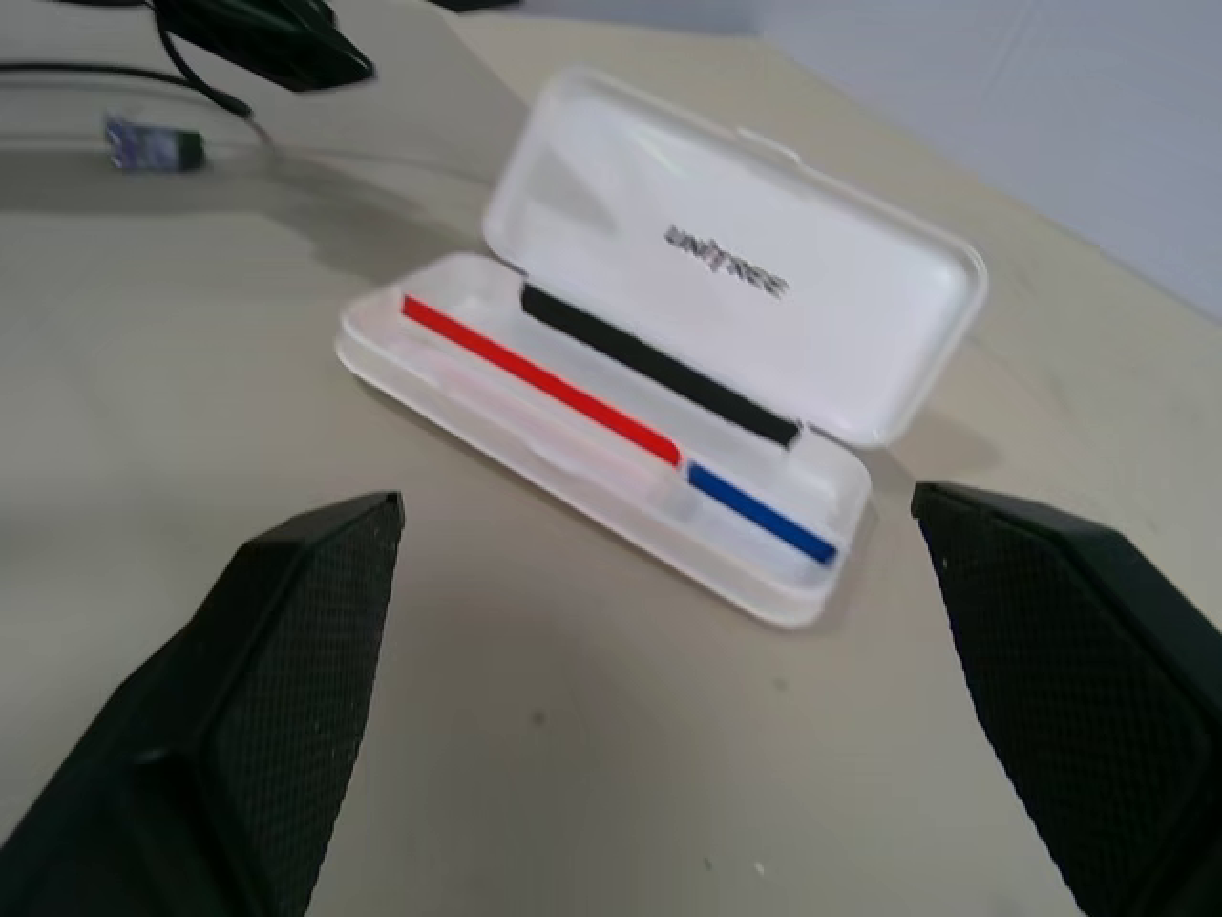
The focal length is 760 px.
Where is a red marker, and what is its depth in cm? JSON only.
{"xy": [455, 333], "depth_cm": 28.5}
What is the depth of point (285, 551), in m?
0.073
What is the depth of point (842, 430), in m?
0.265
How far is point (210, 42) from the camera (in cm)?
27.7
